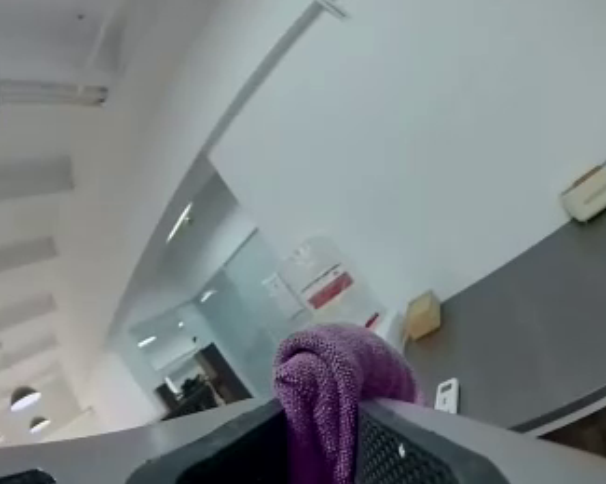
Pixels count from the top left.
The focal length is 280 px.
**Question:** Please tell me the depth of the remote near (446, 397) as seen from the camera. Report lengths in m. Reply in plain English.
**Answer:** Roughly 0.51 metres.

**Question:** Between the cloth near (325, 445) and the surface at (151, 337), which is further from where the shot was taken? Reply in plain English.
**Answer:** The surface at (151, 337) lies farther out.

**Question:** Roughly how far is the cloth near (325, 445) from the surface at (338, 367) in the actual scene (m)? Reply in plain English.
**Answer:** 0.03 metres

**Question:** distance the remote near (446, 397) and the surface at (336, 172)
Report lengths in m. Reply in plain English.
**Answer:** 0.98 metres

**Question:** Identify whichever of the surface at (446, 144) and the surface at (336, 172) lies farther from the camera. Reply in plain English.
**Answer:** The surface at (336, 172) is the more distant one.

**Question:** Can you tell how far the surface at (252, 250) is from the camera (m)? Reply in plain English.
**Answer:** Somewhere near 3.73 metres.

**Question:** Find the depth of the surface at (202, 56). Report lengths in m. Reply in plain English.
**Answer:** Roughly 1.42 metres from the viewpoint.

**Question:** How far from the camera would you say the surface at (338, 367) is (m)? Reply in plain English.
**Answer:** Somewhere near 0.10 metres.

